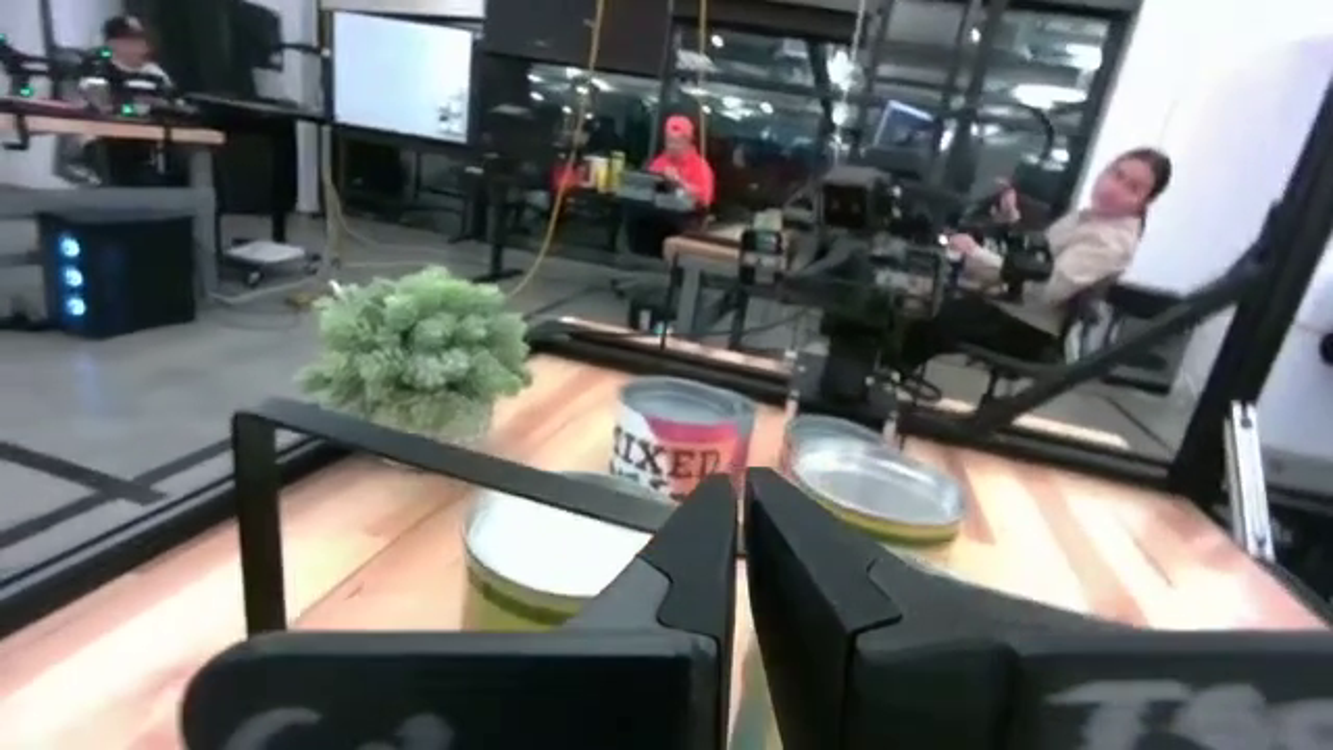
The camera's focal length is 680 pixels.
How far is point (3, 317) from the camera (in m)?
3.02
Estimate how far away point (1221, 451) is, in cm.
67.8
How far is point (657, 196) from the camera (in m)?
3.90
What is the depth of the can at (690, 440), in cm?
27.8
